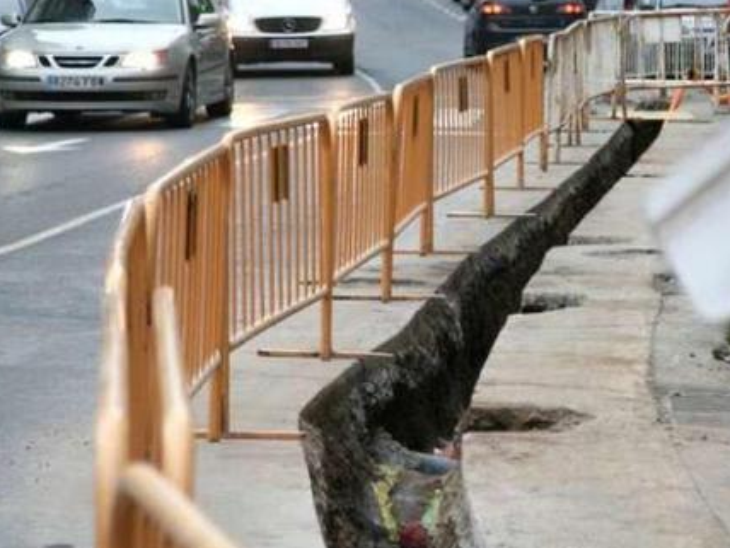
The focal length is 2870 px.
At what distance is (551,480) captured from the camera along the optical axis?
8.90 metres

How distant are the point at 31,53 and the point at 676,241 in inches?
997

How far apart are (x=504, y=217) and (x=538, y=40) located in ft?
13.3

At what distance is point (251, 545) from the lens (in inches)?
312

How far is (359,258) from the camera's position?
12897 millimetres

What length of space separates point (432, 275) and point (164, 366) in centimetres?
973

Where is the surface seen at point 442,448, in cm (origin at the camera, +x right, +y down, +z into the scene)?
(33, 74, 1216)

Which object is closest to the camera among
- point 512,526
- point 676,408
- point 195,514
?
point 195,514

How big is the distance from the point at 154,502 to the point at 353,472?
267 inches

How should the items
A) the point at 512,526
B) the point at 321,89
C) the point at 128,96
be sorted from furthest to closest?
the point at 321,89
the point at 128,96
the point at 512,526

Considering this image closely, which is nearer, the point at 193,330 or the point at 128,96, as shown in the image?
the point at 193,330

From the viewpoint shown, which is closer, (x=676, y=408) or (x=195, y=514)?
(x=195, y=514)

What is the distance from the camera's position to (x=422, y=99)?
1494cm

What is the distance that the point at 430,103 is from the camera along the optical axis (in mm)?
15297

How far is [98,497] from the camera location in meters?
3.93

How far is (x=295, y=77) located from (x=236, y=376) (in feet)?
99.2

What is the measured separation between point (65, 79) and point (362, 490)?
17561 mm

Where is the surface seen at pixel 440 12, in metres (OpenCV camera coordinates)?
(1.70, -5.86, 64.26)

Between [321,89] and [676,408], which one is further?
[321,89]

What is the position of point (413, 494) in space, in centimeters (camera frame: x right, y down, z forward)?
(18, 81, 1054)

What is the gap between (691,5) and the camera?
34.3m

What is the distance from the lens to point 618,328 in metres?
12.7

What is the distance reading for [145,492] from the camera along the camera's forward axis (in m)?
3.74
